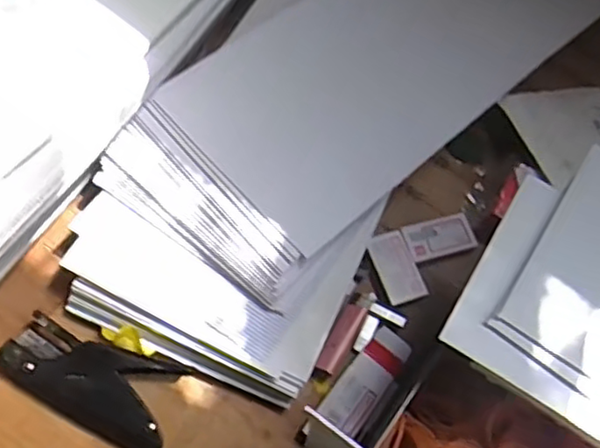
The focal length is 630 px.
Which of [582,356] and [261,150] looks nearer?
[582,356]

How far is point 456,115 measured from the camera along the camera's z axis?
61.8 centimetres

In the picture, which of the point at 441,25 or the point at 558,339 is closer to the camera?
the point at 558,339

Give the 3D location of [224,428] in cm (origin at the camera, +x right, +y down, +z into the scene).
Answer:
(-6.3, 17.0, 52.5)

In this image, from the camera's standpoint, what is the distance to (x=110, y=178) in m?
0.566

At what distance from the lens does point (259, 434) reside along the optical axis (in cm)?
52.6

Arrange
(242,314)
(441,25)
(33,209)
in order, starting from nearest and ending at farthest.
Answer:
1. (33,209)
2. (242,314)
3. (441,25)

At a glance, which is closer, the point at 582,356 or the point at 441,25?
the point at 582,356

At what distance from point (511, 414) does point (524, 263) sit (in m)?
0.119

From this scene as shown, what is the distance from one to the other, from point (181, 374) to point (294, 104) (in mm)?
275

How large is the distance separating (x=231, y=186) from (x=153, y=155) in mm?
78

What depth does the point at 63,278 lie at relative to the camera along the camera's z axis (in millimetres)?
562

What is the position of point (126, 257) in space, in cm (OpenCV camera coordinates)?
(-15.3, 3.0, 55.5)

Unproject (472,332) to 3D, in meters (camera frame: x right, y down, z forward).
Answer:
(0.116, 0.073, 0.426)

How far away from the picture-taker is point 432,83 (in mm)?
640

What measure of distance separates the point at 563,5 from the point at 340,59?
0.264m

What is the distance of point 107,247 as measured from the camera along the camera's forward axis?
55.6 cm

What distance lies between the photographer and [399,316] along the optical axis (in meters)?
0.572

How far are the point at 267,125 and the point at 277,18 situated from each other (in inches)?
5.17

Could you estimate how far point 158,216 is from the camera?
55.9 cm

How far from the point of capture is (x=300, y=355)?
52.3cm

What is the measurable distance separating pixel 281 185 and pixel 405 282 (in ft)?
0.470

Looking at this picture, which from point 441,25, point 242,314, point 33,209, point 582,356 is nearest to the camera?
point 582,356
